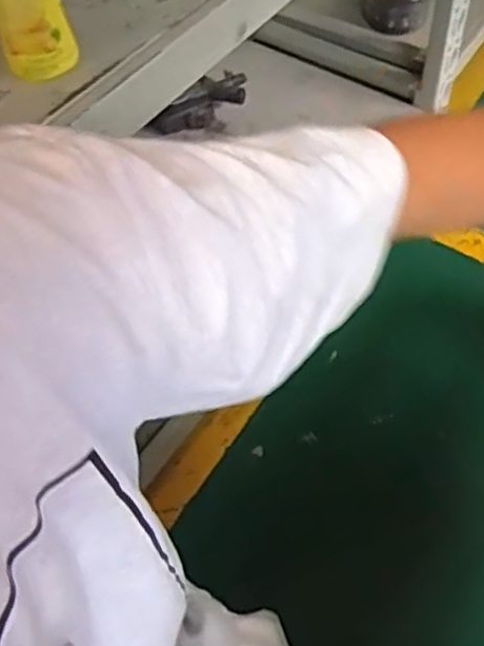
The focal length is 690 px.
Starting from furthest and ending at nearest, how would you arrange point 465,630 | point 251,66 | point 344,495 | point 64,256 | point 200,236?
point 251,66, point 344,495, point 465,630, point 200,236, point 64,256

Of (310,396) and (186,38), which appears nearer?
(186,38)

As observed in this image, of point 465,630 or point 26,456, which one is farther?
point 465,630

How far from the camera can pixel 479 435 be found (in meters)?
1.15

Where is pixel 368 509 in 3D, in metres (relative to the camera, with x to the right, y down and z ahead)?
(0.210, 0.305, 1.157)

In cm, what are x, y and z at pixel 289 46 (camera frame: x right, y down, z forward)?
(10.5, -60.7, 146.1)

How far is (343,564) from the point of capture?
113.9 cm

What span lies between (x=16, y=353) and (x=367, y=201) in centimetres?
19.9

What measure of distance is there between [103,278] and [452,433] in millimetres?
1037

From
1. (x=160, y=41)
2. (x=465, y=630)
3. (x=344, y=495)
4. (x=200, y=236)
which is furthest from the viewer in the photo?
(x=344, y=495)

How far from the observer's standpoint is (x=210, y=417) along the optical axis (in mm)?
1183

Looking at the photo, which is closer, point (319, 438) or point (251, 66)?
point (319, 438)

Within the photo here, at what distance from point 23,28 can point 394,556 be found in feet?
3.07

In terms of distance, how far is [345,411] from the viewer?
3.896ft

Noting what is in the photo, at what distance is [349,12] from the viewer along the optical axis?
1540 mm

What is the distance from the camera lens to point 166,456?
113.0 centimetres

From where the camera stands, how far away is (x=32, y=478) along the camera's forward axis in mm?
213

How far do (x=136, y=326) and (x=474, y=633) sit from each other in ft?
3.33

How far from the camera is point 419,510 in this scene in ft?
3.73

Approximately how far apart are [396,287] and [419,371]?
157 millimetres

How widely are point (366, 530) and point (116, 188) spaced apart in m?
1.03

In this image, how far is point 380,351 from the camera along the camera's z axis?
119.8 centimetres

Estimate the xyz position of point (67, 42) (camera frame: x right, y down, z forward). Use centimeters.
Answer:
(-15.3, -24.6, 59.1)
